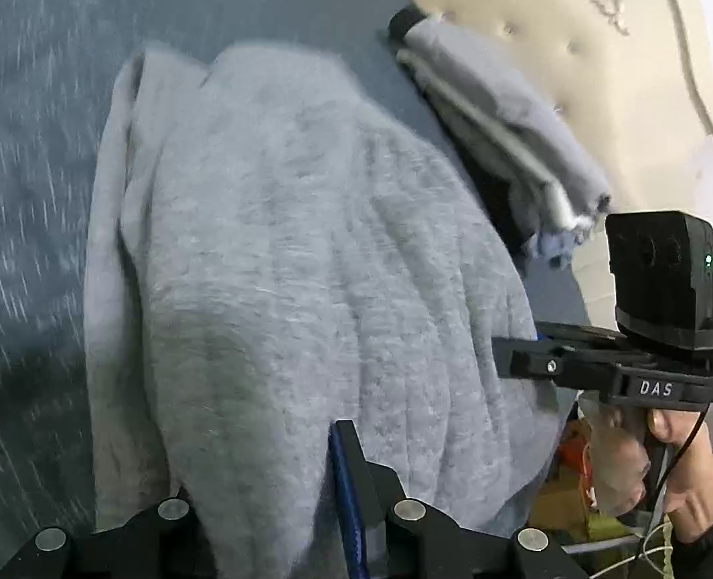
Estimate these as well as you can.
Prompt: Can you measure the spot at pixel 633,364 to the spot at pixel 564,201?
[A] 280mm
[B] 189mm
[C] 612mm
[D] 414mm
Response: A

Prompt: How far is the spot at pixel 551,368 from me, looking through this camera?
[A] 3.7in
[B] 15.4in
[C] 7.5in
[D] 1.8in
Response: C

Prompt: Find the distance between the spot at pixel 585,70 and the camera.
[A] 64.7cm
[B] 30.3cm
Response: A

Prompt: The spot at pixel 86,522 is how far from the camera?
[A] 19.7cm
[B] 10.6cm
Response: B

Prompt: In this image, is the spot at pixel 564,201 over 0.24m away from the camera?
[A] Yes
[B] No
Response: A

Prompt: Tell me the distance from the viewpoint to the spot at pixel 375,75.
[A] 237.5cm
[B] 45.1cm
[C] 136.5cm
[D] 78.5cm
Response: B

